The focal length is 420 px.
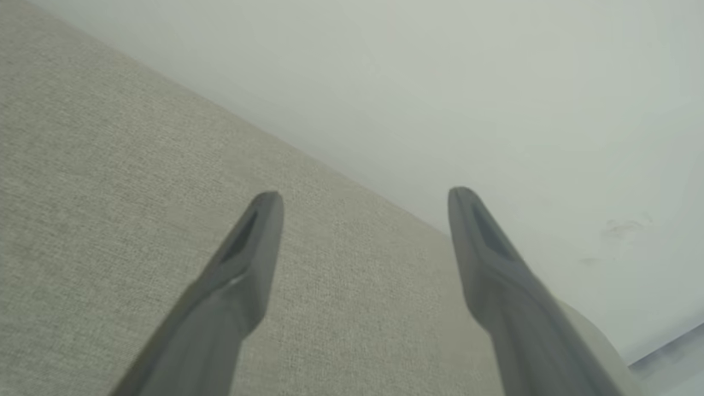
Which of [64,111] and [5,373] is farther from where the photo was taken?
[64,111]

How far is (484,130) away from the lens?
0.635 metres

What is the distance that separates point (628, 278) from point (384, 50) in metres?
0.765

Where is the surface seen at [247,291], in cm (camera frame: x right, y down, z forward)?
(-2.0, 1.8, 8.3)

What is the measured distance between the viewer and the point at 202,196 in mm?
299

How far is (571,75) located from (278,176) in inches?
18.59

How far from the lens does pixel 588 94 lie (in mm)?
607

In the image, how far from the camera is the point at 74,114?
283mm

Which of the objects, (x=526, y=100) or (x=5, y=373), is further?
(x=526, y=100)

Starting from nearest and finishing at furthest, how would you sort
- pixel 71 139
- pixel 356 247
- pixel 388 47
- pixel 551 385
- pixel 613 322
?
pixel 551 385
pixel 71 139
pixel 356 247
pixel 388 47
pixel 613 322

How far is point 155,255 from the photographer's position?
0.244m

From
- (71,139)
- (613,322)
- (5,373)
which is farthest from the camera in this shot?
(613,322)

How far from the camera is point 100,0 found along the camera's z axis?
0.494 m

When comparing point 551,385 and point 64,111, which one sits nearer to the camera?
point 551,385

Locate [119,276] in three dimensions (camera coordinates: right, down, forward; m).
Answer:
(-0.118, 0.040, 0.223)

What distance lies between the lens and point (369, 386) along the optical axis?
272 millimetres

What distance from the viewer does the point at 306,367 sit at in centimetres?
25.3

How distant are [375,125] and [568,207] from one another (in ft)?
1.344

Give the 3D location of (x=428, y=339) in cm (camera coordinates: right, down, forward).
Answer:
(6.2, 11.4, 34.0)

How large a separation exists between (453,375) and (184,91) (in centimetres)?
34.7

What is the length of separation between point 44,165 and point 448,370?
0.305 metres

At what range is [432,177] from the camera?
2.247ft

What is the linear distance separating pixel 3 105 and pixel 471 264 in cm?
29.4
